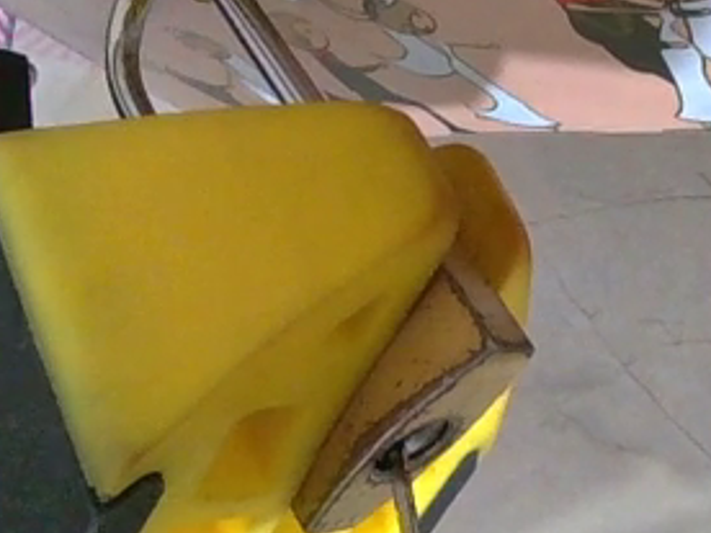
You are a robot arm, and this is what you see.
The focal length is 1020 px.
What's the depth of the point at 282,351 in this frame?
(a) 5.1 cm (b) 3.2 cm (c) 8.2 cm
(c) 8.2 cm
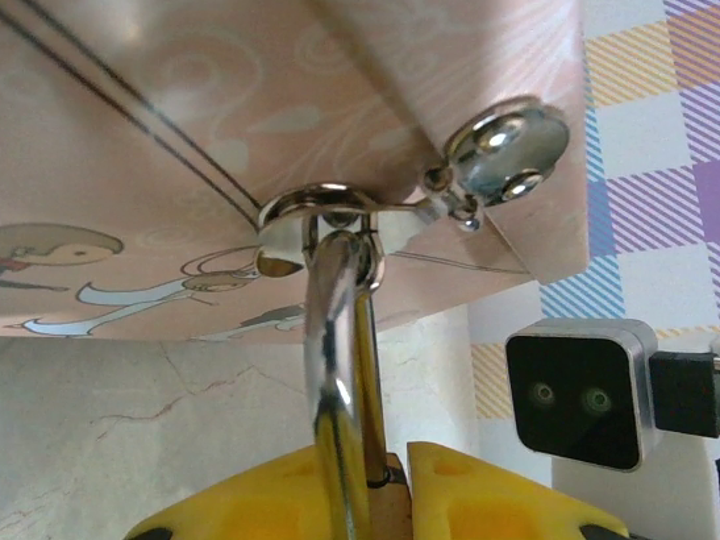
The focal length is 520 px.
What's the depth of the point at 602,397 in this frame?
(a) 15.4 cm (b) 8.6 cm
(a) 15.4 cm
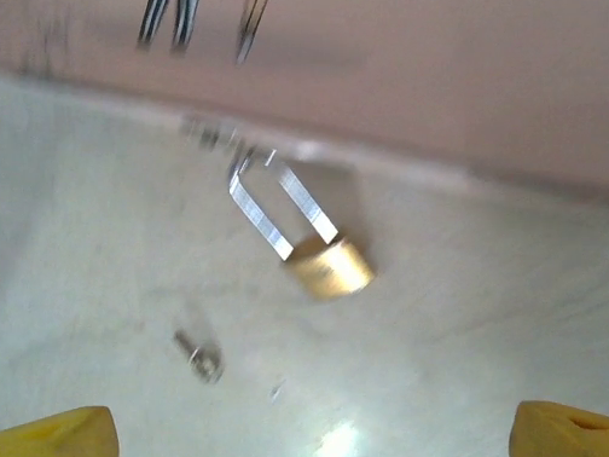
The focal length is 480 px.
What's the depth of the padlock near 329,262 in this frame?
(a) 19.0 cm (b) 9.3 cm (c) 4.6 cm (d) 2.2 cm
(a) 19.0 cm
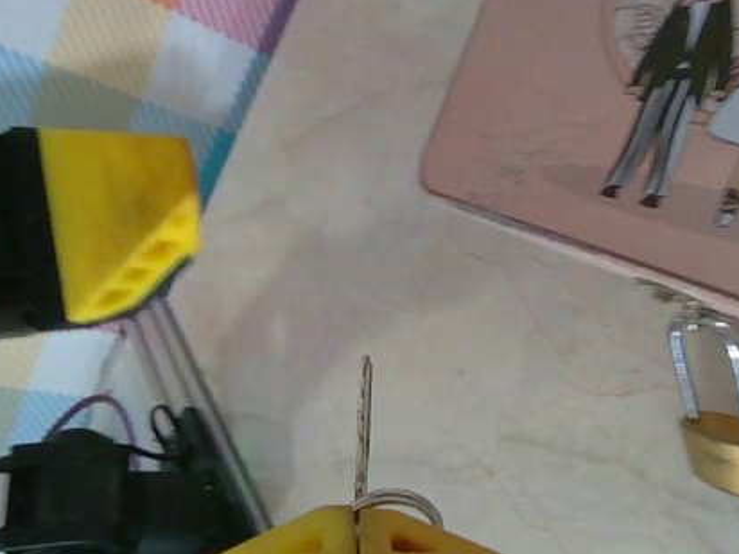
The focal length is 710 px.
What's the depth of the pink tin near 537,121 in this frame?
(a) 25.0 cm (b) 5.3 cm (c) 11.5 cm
(a) 25.0 cm
